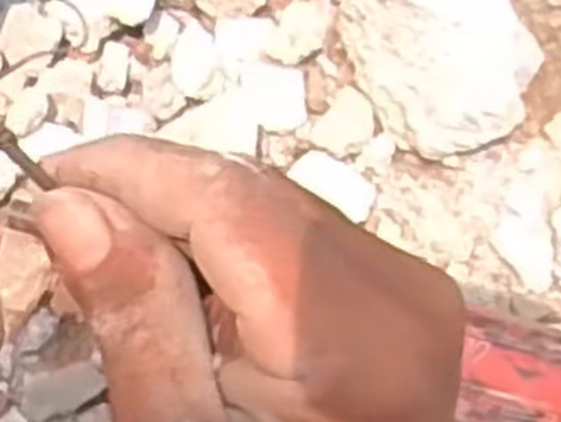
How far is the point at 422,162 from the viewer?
48.3 centimetres

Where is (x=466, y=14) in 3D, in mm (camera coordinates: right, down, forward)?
(78, -82, 446)

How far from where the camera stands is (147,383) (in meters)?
0.215

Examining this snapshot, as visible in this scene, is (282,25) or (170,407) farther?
(282,25)

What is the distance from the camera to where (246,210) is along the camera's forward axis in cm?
20.3

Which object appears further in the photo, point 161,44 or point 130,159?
point 161,44

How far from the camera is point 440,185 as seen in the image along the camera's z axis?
480mm

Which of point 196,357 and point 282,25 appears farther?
point 282,25

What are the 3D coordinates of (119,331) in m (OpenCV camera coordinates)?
(-0.033, 0.025, 0.218)

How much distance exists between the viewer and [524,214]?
0.482 meters

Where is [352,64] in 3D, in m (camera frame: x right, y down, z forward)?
(0.032, -0.065, 0.473)

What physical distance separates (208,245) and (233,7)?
11.61 inches

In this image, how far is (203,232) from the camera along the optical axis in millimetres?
204

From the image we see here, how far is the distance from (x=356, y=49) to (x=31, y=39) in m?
0.143

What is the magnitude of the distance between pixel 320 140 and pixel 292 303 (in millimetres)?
278

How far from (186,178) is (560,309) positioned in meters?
0.330

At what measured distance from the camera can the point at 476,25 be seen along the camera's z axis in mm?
447

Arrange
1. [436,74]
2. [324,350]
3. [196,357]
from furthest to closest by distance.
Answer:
[436,74] → [196,357] → [324,350]

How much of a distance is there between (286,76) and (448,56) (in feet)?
0.243

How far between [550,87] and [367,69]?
9.3cm

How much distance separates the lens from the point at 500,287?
1.603 ft

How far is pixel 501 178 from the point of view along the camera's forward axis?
48.5 centimetres

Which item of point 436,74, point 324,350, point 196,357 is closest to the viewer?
point 324,350
